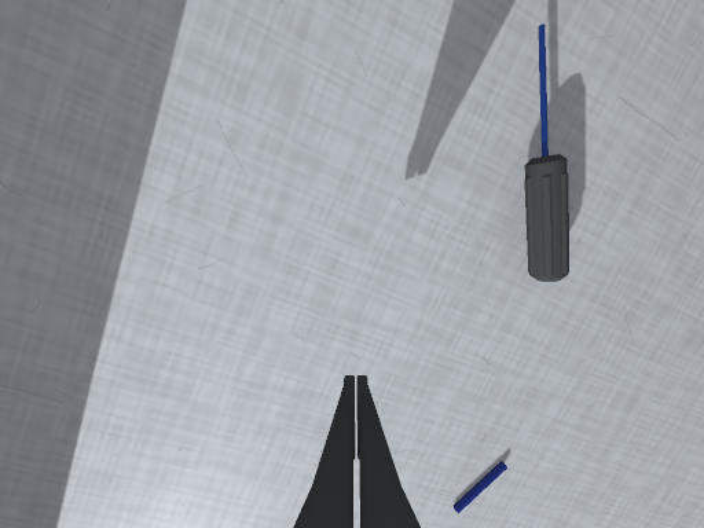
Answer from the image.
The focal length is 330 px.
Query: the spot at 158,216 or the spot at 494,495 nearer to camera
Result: The spot at 158,216.
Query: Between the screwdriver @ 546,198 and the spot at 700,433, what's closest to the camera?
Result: The screwdriver @ 546,198.
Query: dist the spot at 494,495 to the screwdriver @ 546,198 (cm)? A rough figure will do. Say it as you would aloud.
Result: Twenty-one centimetres.
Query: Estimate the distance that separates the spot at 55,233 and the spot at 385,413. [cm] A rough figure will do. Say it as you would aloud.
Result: Twenty centimetres.
